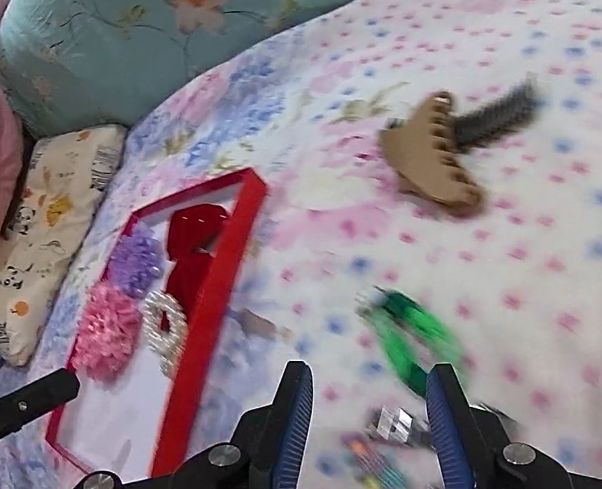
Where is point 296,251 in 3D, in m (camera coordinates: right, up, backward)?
(-0.004, -0.005, -0.316)

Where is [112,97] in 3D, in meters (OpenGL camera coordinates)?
(-0.332, 0.252, -0.660)

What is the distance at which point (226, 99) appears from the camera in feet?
1.753

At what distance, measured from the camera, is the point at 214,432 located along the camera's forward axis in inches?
10.65

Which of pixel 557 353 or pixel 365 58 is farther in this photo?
pixel 365 58

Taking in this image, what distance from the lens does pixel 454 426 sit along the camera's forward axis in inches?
3.40

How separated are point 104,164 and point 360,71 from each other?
494mm

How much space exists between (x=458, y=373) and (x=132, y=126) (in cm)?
70.0

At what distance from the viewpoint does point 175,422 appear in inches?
10.71

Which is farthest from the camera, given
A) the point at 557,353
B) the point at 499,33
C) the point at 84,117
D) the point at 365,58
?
the point at 84,117

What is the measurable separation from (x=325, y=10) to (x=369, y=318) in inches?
15.54

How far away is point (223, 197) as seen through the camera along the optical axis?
41.7 centimetres

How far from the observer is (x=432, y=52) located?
370mm

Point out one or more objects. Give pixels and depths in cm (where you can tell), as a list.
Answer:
- black comb clip (500, 110): 27.6 cm
- small printed pillow (54, 218): 68.4 cm
- tray (222, 273): 33.2 cm
- green bracelet (413, 336)

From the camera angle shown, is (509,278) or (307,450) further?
(307,450)

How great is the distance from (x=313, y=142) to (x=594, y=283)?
0.284 metres

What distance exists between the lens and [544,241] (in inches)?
7.78

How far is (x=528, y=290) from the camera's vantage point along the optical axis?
0.616ft
